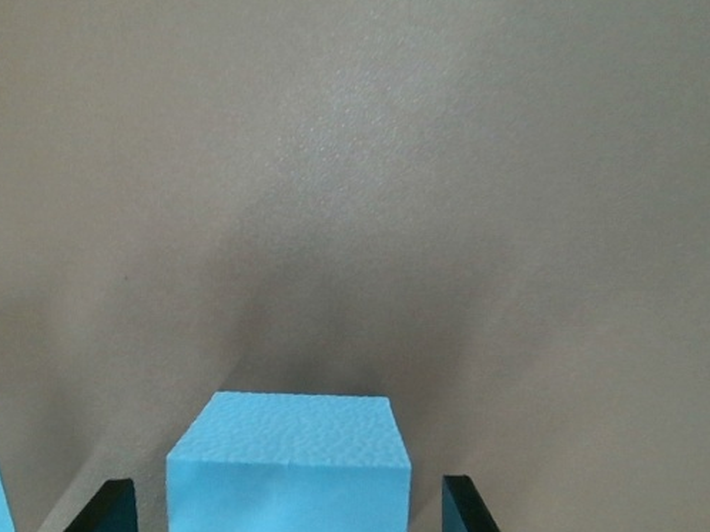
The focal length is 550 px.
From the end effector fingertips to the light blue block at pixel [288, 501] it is 31 millimeters.
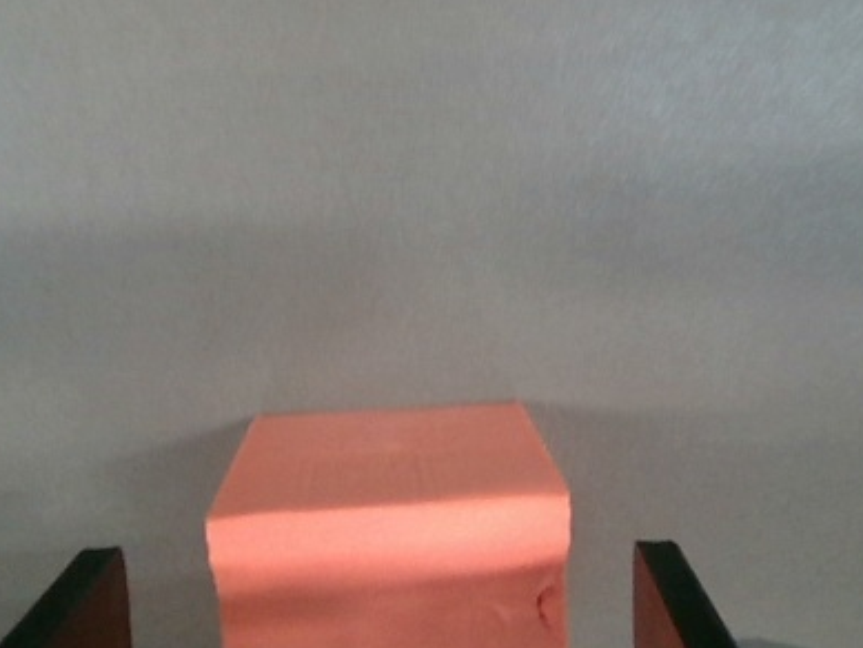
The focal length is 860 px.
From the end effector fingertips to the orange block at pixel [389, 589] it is 22 millimeters.
